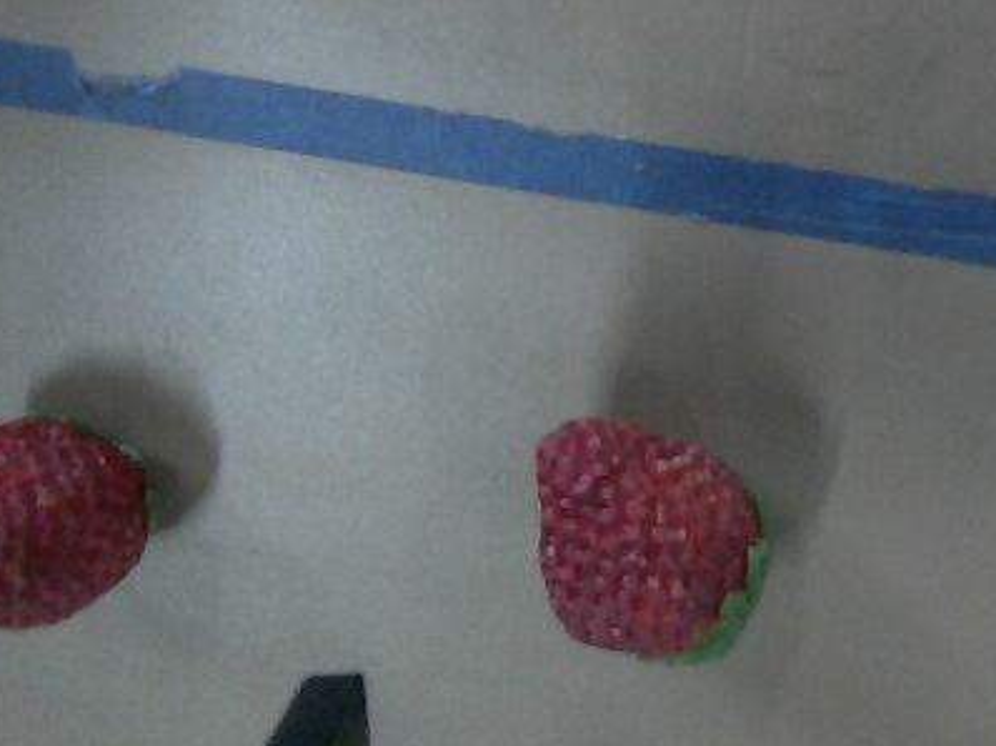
Query: Move the jaws to point at the strawberry seen at 36,524: how far each way? Measure in cm.
Result: left: 9.6, up: 2.2
Query: What is the depth value of the strawberry seen at 36,524? Measure in cm. Digits only.
Result: 16.5
